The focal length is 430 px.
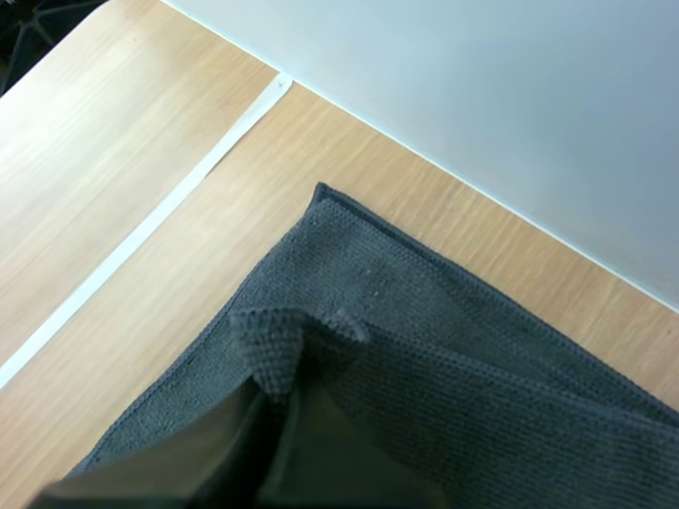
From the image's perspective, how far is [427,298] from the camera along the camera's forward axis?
0.611 ft

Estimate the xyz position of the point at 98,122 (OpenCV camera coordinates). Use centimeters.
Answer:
(-16.8, -9.2, 30.0)

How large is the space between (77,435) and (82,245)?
11.0 cm

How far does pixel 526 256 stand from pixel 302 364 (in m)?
0.119

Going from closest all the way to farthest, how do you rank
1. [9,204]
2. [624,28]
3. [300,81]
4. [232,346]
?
[624,28] → [232,346] → [300,81] → [9,204]

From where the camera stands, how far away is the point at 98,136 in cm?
29.4

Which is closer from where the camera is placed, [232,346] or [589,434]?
[589,434]

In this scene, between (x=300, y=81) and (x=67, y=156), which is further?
(x=67, y=156)

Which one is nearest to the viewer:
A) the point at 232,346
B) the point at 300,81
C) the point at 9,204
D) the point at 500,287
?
the point at 500,287

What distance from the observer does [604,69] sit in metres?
0.096

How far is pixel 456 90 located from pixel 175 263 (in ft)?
0.547

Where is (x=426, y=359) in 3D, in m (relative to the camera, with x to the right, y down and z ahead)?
(0.034, 0.041, 0.167)

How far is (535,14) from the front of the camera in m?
0.098

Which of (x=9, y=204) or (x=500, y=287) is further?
(x=9, y=204)

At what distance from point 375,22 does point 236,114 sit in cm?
13.6

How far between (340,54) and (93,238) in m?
0.181

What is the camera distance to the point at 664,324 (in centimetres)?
15.8

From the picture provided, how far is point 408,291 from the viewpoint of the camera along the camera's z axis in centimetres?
19.0

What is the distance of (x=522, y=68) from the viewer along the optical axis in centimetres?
11.4

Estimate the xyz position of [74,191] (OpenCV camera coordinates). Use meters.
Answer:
(-0.173, -0.041, 0.280)

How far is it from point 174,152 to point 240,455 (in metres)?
0.237

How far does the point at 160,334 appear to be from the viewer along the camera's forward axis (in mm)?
220

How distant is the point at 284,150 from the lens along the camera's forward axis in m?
0.241
